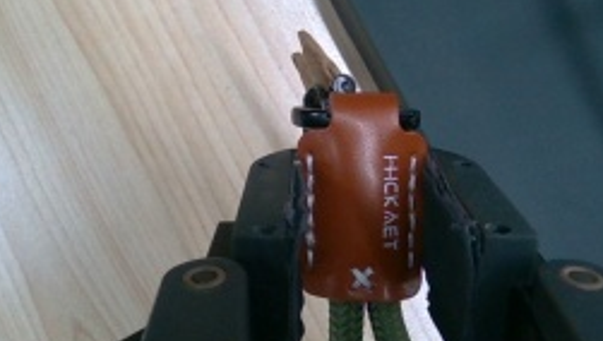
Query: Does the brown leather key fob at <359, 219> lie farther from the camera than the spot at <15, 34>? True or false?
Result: false
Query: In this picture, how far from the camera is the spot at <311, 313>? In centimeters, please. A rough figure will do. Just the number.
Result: 23
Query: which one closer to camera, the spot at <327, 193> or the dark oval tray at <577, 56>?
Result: spot at <327, 193>
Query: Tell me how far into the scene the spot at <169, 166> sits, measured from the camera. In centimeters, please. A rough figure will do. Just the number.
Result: 23
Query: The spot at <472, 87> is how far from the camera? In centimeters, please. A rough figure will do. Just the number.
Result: 24
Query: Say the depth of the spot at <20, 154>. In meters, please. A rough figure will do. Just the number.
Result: 0.23
